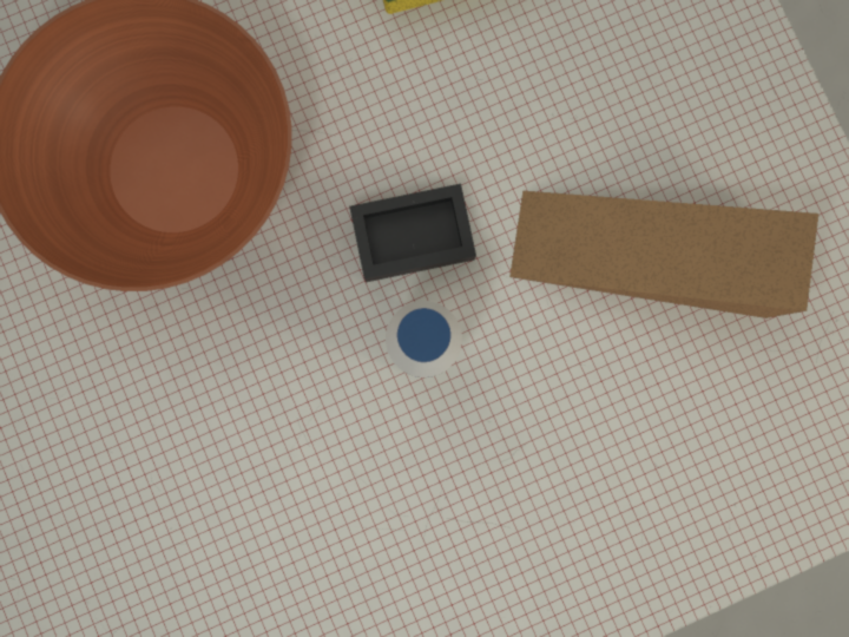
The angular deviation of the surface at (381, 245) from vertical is 90 degrees.
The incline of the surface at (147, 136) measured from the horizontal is 0 degrees.
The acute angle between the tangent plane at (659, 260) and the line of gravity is 72 degrees.
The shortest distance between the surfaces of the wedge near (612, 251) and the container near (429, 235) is 1.1 inches.
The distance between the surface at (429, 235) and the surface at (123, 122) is 9.4 inches.
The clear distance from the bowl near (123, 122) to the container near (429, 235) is 2.2 inches.
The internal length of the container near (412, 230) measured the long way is 2.5 inches.
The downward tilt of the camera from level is 86 degrees.
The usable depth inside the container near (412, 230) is 0.5 inches.
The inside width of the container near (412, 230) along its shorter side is 1.4 inches.
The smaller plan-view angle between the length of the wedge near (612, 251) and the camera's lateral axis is 9 degrees.
